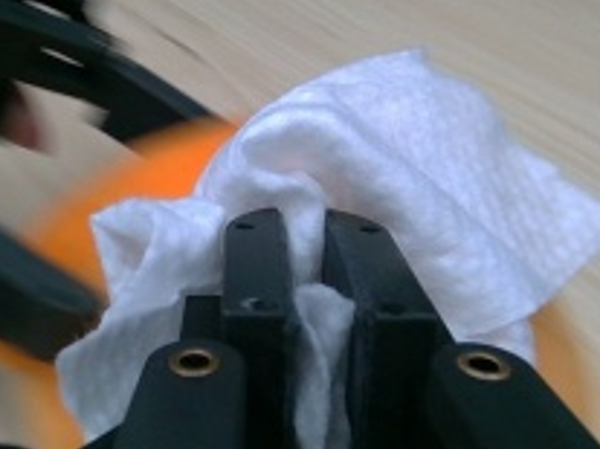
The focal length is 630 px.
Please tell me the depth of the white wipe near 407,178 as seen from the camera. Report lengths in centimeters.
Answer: From the viewpoint of this photo, the white wipe near 407,178 is 10.0 centimeters away.
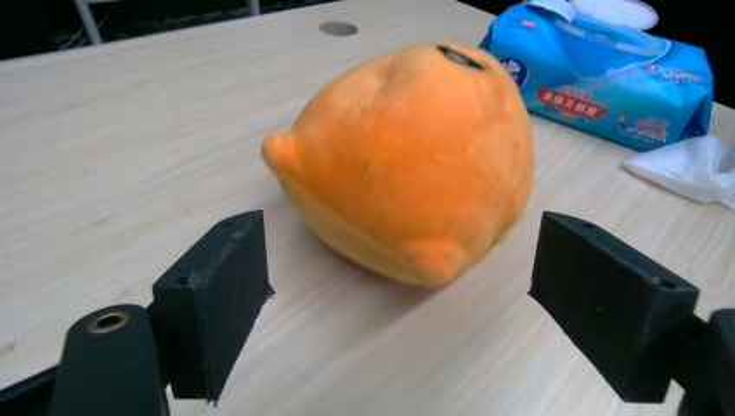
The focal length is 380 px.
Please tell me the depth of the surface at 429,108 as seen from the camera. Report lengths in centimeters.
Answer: From the viewpoint of this photo, the surface at 429,108 is 16.1 centimeters away.
